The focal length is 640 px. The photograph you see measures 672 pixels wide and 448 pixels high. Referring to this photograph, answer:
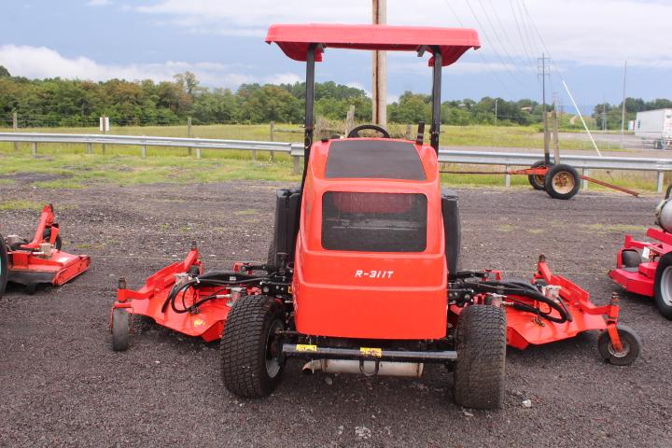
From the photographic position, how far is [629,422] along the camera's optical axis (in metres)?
4.10

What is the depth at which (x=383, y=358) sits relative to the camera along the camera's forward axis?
386 centimetres

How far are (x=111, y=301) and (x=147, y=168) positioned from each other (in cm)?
1040

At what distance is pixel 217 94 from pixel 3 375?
4799 cm

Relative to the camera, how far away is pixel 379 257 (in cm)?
387

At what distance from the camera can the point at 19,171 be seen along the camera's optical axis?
1497 centimetres

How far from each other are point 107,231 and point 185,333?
190 inches

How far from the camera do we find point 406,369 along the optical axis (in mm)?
3947

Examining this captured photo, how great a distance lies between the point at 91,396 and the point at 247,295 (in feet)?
4.16

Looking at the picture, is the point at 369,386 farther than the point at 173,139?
No

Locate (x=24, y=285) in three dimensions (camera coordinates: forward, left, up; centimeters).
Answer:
(653, 316, -62)

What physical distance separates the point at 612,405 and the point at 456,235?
154cm

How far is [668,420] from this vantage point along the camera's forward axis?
4145mm

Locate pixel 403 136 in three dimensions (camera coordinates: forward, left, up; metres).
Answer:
(13.56, -1.43, 1.84)

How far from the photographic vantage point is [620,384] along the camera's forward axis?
4664 mm

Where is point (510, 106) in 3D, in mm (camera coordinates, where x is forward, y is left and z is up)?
(54281, -14697, 9890)

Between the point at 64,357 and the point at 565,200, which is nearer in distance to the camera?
the point at 64,357

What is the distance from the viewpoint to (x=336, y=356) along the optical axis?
152 inches

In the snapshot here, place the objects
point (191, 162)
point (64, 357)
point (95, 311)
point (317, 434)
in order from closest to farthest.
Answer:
point (317, 434) < point (64, 357) < point (95, 311) < point (191, 162)

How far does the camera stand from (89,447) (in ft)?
12.0

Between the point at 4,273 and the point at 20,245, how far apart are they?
1.78 meters

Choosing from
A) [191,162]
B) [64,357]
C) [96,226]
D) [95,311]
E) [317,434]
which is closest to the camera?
[317,434]
